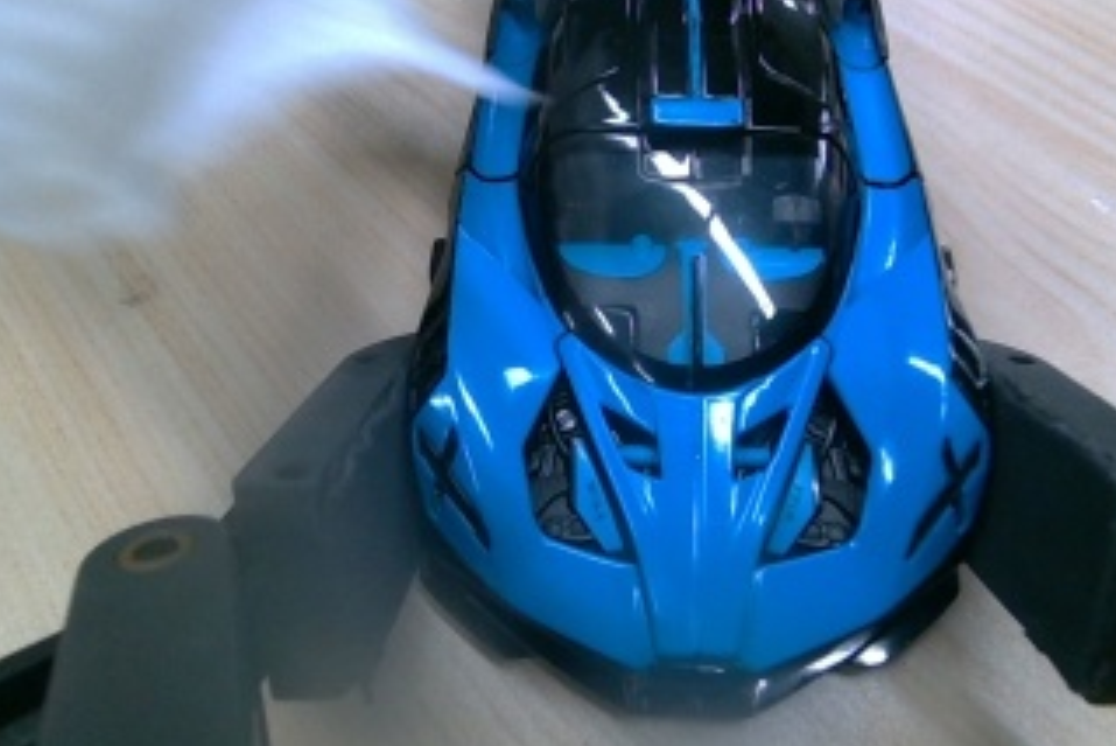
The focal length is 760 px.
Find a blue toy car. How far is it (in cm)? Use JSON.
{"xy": [701, 446], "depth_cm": 8.2}
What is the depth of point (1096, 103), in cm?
14.2
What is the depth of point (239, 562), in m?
0.060
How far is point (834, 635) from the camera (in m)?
0.079
